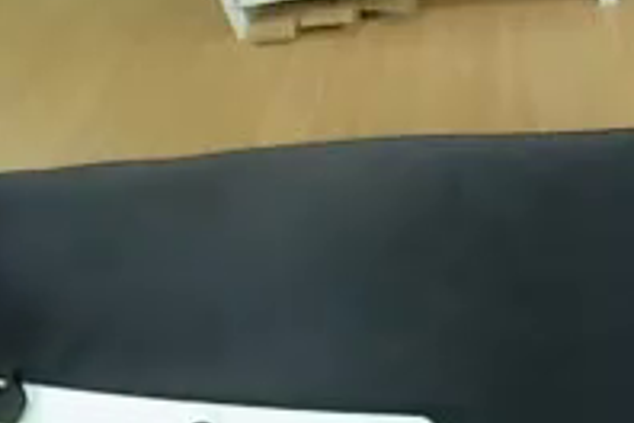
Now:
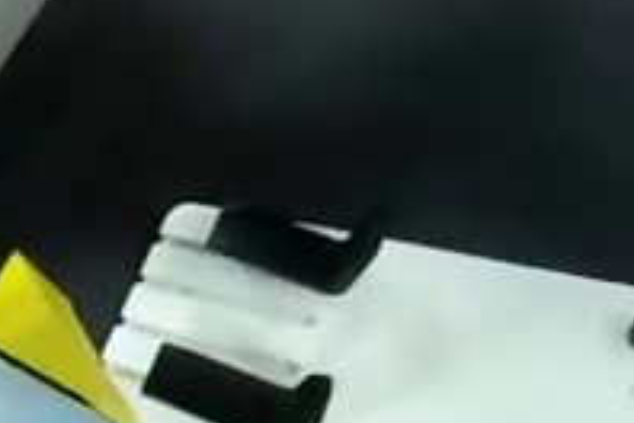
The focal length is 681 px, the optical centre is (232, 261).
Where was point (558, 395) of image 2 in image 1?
out of view
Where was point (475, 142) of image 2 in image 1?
[130, 311]
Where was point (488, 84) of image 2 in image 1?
[151, 264]
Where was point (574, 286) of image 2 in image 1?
[168, 412]
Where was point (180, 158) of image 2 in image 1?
out of view
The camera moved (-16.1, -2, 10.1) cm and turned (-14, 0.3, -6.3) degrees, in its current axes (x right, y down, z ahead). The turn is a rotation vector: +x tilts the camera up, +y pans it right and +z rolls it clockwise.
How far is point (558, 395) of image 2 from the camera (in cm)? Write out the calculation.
Match in image 1: out of view, so can't triangulate
Estimated depth ≈ 20.9 cm
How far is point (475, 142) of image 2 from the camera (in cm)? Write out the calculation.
Match in image 1: (130, 311)
Lens distortion: too large to triangulate
Estimated depth ≈ 27.4 cm
